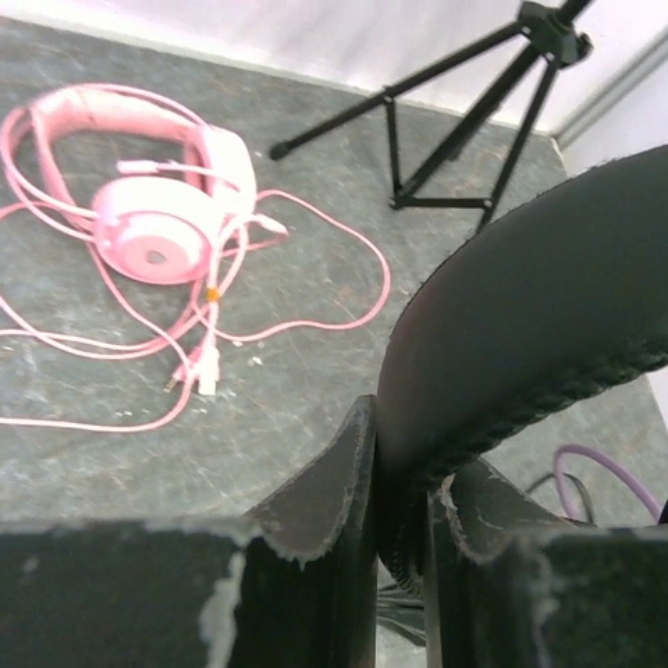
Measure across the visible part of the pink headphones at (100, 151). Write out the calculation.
Physical size: about 20.4 cm
Opposite edges: (31, 104), (228, 237)
Apparent size = sqrt((228 - 31)^2 + (237 - 104)^2) = 238 px
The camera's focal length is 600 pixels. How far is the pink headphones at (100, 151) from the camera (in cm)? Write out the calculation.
Depth = focal length * physical size / apparent size = 600 * 20.4 / 238 = 51.4 cm
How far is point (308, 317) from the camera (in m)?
0.62
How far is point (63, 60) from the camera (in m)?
0.59
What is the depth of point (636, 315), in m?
0.07
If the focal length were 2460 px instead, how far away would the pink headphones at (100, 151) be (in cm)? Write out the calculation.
Depth = focal length * physical size / apparent size = 2460 * 20.4 / 238 = 210.9 cm
